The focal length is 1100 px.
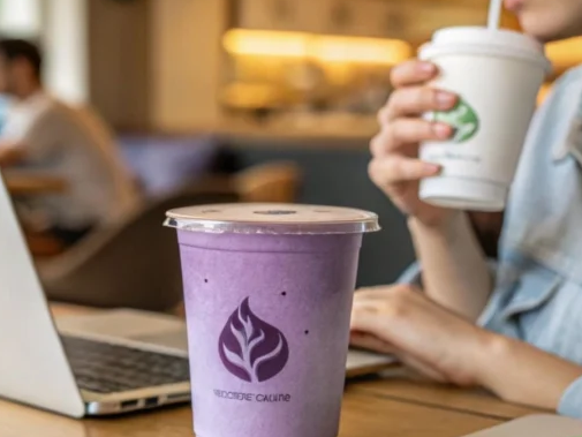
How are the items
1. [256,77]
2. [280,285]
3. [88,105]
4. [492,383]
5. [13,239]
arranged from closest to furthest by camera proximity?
[280,285] → [13,239] → [492,383] → [88,105] → [256,77]

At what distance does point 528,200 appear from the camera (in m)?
1.20

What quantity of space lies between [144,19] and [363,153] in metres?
3.79

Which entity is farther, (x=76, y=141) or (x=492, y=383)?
(x=76, y=141)

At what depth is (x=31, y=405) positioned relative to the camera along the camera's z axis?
2.67 ft

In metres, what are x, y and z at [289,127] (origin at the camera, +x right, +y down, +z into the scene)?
(-0.01, -0.73, 8.87)

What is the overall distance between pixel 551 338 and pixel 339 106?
27.5 feet

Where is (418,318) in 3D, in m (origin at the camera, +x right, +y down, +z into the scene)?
(0.11, 0.09, 0.97)

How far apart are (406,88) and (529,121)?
11 centimetres

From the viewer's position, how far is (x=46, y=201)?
4.18 m

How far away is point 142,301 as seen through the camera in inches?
109

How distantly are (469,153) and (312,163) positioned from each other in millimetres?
4301

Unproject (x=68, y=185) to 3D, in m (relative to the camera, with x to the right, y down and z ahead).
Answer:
(-0.83, -0.13, 4.07)

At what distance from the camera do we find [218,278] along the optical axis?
0.61 metres

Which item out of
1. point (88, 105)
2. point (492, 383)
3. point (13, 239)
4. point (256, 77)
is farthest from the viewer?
point (256, 77)

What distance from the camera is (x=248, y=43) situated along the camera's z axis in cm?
883

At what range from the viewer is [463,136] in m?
0.91

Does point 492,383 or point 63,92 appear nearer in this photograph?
point 492,383

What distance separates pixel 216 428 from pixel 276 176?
3695 millimetres

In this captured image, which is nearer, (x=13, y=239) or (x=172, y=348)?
(x=13, y=239)

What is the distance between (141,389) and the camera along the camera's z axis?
0.83m

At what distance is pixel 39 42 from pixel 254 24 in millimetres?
2006

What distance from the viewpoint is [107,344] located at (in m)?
1.02
